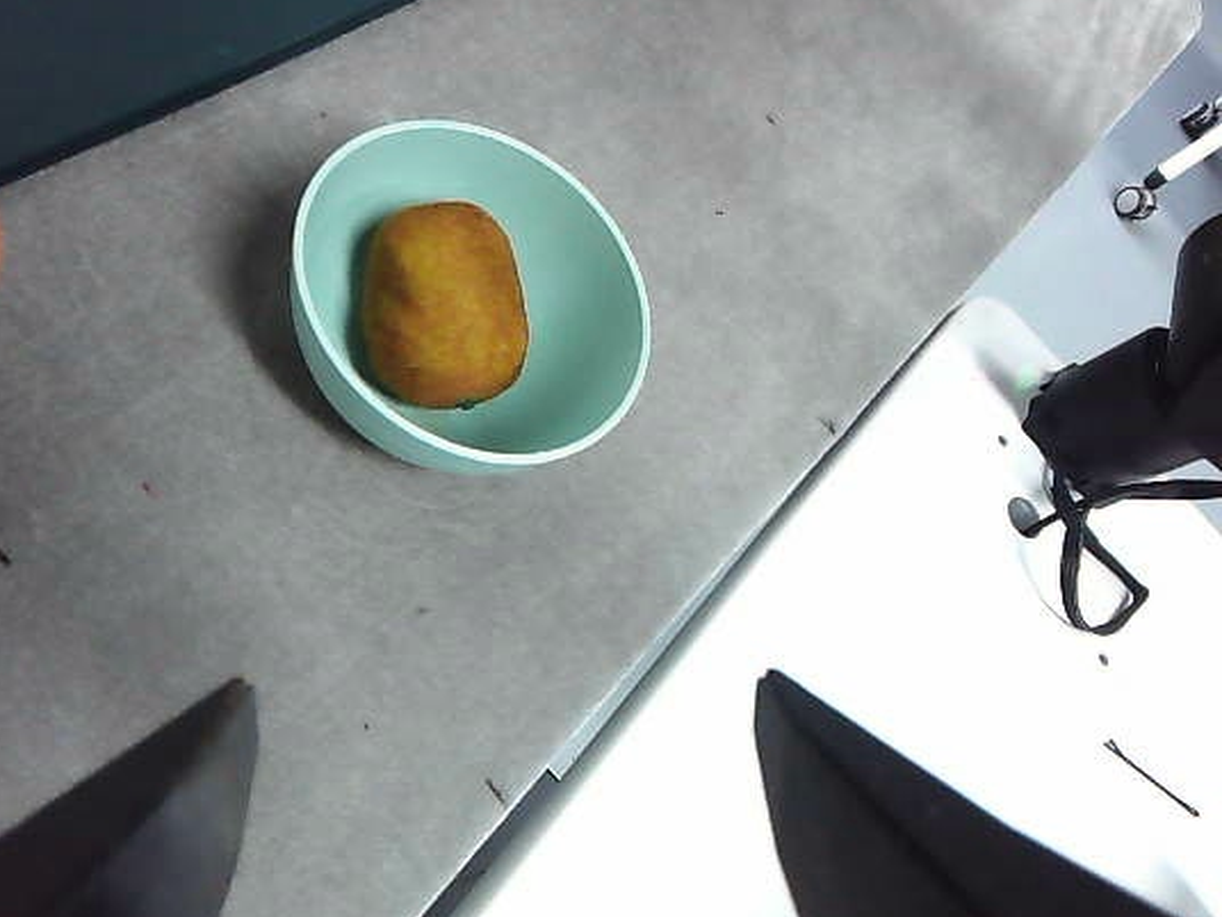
Imagine someone sliding the dull orange-brown fruit at [441, 302] over to the dark rectangular plate at [106, 10]. Right or left, in the image? left
Compared to the dark rectangular plate at [106, 10], is the teal bowl at [603, 306] more to the left or to the right in this photo? right
Is the dull orange-brown fruit at [441, 302] wider than a width of 4 centimetres? Answer yes or no. yes
Starting from the teal bowl at [603, 306], which way in the image do you go to reach the dark rectangular plate at [106, 10]: up or down? up
